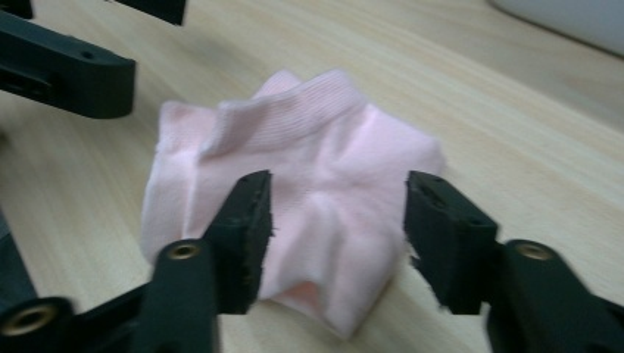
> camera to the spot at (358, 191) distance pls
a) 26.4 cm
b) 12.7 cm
b
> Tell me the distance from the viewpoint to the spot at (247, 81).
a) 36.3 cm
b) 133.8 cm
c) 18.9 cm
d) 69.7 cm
c
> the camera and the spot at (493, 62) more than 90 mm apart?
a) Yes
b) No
a
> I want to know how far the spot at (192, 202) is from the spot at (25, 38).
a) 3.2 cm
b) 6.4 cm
b
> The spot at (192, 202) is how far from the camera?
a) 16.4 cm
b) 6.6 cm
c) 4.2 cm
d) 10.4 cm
d
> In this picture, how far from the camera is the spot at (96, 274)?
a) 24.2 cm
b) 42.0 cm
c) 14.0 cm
c
